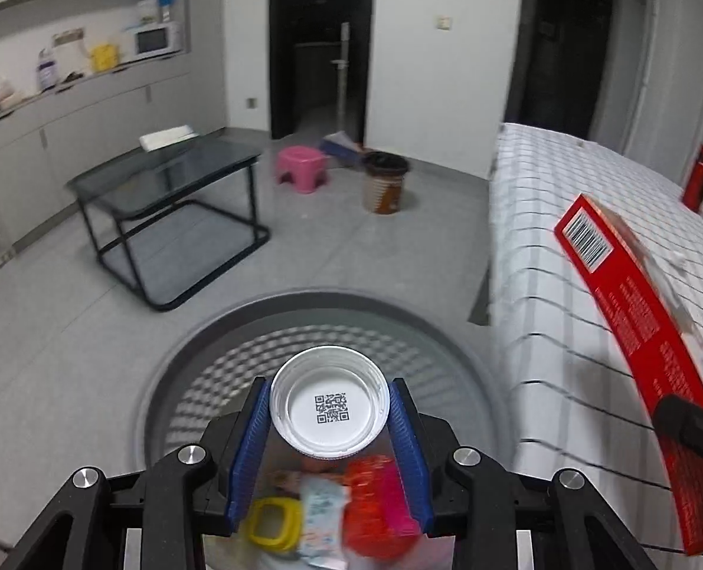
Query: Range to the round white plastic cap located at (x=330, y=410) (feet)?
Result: Roughly 0.4 ft.
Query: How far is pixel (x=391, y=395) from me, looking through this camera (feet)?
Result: Roughly 0.4 ft.
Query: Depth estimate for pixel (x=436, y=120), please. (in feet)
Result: Roughly 7.2 ft.
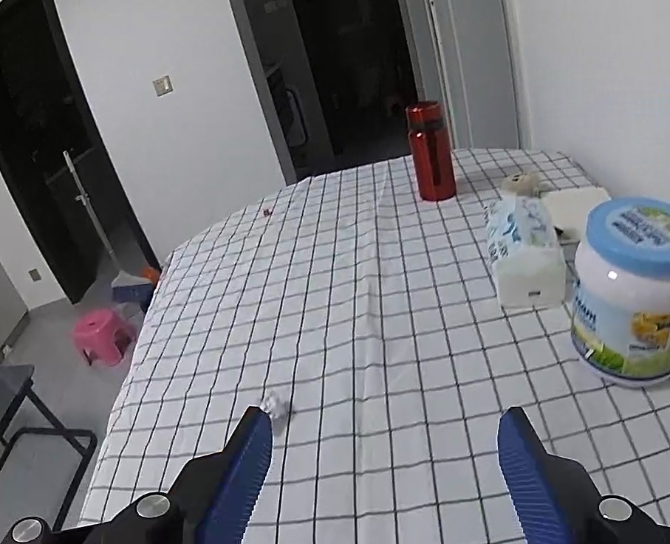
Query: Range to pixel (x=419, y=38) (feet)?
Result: Roughly 9.6 ft.
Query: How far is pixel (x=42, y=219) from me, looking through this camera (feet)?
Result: Roughly 8.4 ft.
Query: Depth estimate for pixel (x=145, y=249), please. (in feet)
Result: Roughly 8.5 ft.
